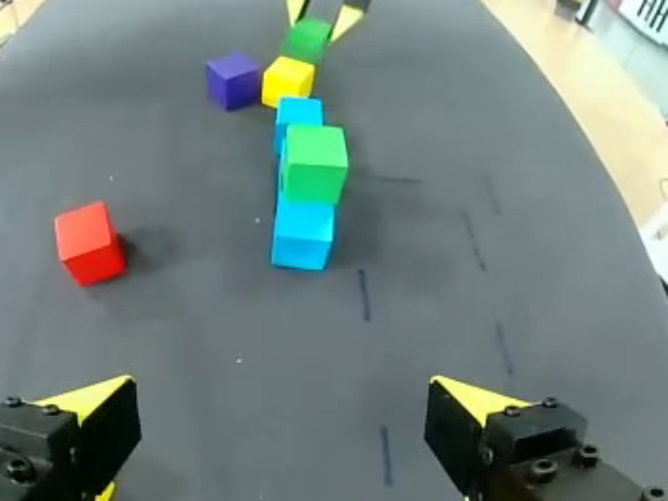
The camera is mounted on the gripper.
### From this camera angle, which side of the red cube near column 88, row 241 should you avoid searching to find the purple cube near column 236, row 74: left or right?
left

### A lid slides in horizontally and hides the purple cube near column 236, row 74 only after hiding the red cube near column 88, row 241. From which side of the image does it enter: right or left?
left

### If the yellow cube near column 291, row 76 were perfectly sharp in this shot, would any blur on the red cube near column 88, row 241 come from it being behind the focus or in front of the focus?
in front of the focus

